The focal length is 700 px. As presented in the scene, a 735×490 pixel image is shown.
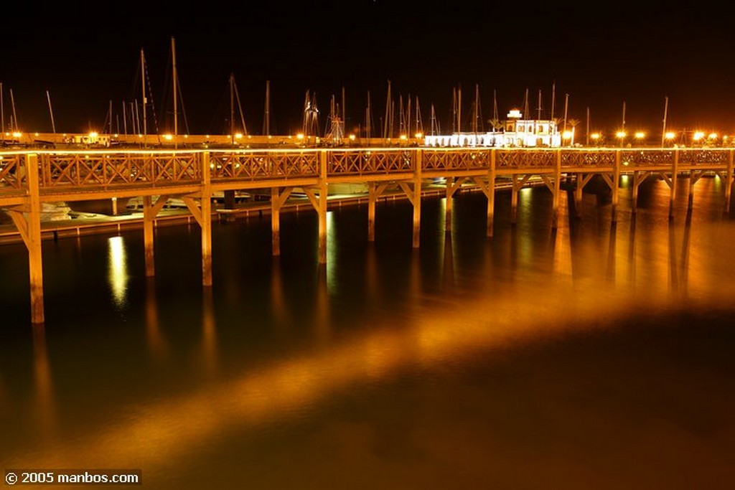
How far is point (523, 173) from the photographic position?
1271 inches

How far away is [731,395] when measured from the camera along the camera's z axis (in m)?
13.3

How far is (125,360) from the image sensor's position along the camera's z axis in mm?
14742

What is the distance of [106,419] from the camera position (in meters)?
11.9

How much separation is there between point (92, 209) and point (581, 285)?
27366mm

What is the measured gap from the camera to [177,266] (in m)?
24.1

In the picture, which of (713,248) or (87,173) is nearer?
(87,173)

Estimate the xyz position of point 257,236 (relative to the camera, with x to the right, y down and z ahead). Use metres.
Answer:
(-4.90, -0.38, 30.98)

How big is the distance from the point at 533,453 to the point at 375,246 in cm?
1855

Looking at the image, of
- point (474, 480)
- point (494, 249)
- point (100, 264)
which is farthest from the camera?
point (494, 249)

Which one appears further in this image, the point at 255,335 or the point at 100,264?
the point at 100,264

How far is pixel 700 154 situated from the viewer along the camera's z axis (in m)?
41.2

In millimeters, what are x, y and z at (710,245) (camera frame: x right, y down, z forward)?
(15063, 31, 30562)

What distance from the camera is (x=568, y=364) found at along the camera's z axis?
1483cm

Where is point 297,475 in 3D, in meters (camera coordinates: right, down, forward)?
(-1.02, 3.36, 10.16)

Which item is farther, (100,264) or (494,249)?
(494,249)

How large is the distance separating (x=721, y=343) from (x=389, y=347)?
26.0ft

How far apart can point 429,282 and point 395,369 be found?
8272 millimetres

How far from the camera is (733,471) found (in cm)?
1038

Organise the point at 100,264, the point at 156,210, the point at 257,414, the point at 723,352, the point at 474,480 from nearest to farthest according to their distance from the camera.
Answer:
the point at 474,480, the point at 257,414, the point at 723,352, the point at 156,210, the point at 100,264

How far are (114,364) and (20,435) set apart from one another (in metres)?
3.26

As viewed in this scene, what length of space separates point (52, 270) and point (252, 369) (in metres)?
12.0

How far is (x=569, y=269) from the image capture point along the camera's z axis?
2498 cm
